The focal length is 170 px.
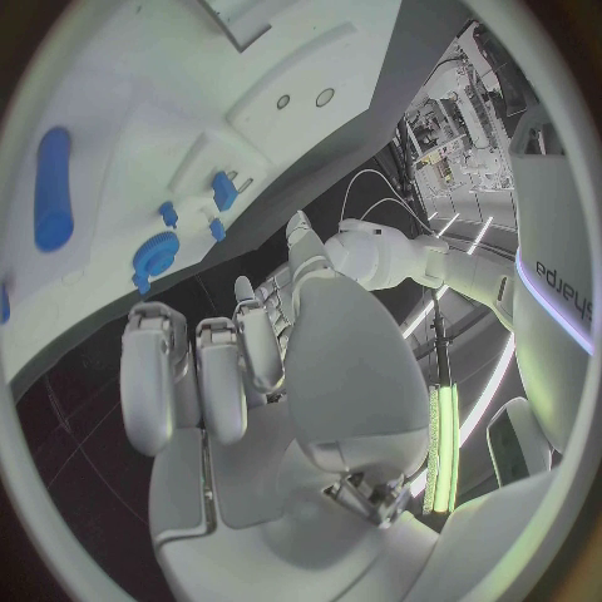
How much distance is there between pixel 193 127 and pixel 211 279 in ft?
3.038

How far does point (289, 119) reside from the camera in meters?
0.129

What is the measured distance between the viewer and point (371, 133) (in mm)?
290

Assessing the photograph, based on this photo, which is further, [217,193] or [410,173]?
[410,173]

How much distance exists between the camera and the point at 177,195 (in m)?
0.122

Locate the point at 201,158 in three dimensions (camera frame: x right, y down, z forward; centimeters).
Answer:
(-7.7, -9.3, 10.8)

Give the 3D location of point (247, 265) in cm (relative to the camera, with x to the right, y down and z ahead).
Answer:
(-26.9, -15.7, 92.6)

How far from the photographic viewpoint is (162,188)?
102 mm

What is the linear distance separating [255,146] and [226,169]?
3.4cm

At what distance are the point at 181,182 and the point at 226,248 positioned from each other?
0.318 meters

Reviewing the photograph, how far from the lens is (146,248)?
5.41 inches

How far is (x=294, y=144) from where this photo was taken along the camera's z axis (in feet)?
0.591

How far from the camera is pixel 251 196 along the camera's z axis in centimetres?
24.4

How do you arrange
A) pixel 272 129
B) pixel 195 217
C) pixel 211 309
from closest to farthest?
pixel 272 129 → pixel 195 217 → pixel 211 309

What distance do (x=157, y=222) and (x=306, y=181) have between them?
0.323 metres

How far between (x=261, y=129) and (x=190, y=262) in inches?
9.97

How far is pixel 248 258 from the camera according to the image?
91.6 centimetres

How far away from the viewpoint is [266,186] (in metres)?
0.249

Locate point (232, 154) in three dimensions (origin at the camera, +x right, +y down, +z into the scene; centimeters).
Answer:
(-5.9, -10.9, 13.1)

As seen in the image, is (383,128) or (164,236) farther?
(383,128)

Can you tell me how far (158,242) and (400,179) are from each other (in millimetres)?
797

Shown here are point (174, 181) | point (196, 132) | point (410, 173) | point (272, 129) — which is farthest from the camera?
point (410, 173)

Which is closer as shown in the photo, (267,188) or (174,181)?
(174,181)
